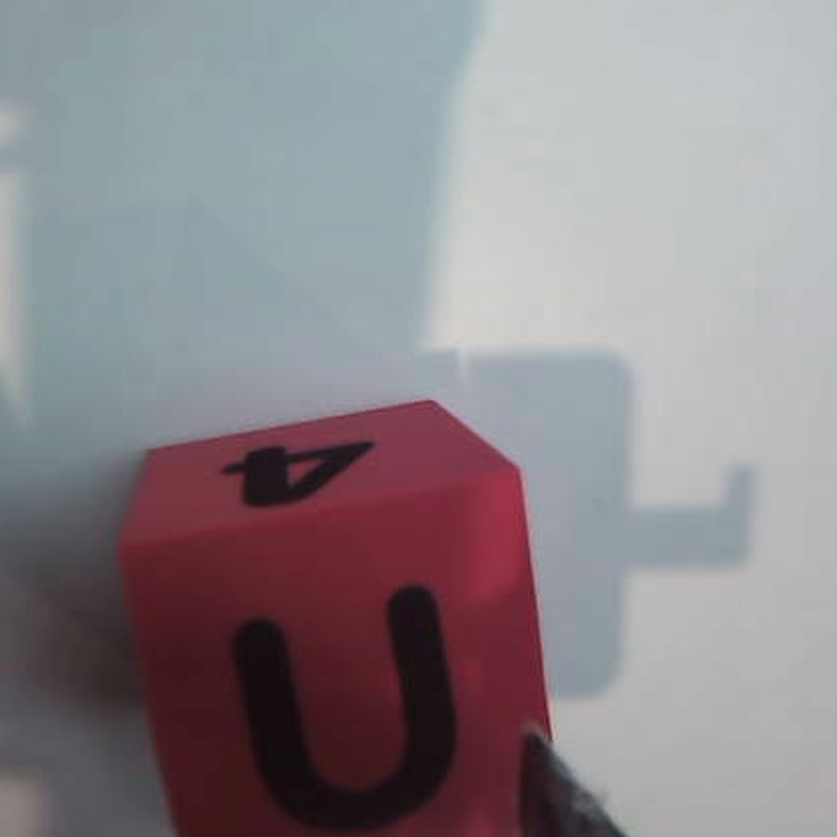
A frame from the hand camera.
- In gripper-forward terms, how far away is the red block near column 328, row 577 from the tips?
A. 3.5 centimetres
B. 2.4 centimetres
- B. 2.4 centimetres
